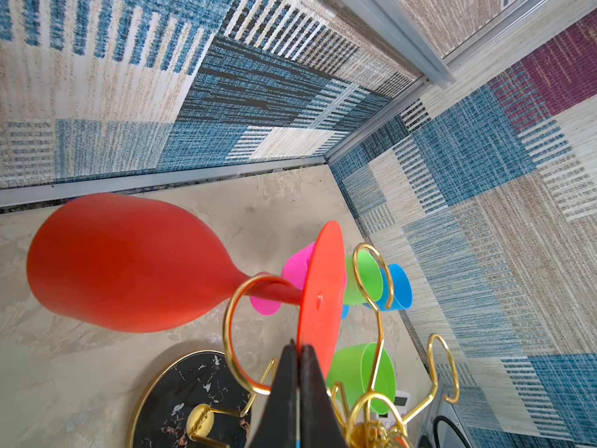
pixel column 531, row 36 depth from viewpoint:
50.8 cm
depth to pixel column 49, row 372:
27.4 cm
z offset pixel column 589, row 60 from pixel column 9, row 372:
21.2 cm
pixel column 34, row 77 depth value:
22.4 cm
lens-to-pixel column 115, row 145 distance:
34.6 cm
